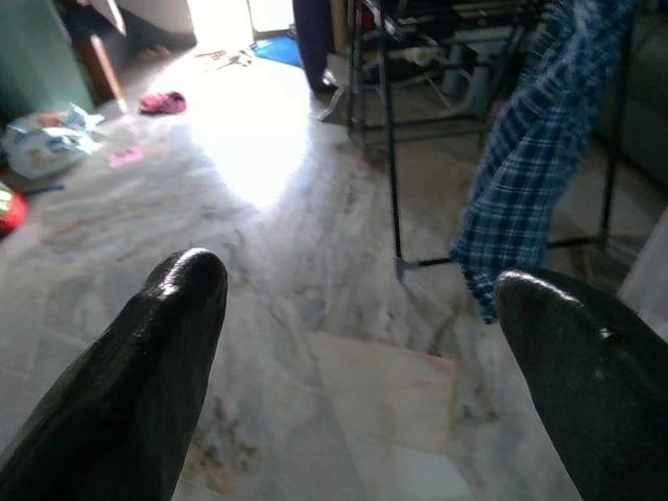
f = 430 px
Quick one: depth of the point at x=328, y=442? A rough figure will do. Use a full sentence.
The distance from the camera to the point at x=328, y=442 comes out to 80 centimeters.
Find which of the point at x=254, y=262 and the point at x=305, y=387 lies farther from the camera. Use a full sentence.
In this photo, of the point at x=254, y=262 and the point at x=305, y=387, the more distant one is the point at x=254, y=262.
Report the depth value at the point at x=341, y=376. A rough figure will do. Use a full sentence.
The point at x=341, y=376 appears at a camera distance of 90 centimeters.
Report the depth value at the point at x=254, y=448. A rough figure will do. Use a full sentence.
The range from the camera to the point at x=254, y=448 is 80 centimeters.
By how much does the camera's distance to the point at x=396, y=201 exceed its distance to the point at x=622, y=357? A rough figure will do. Use a full sentence.
Depth-wise, the point at x=396, y=201 exceeds the point at x=622, y=357 by 95 centimeters.
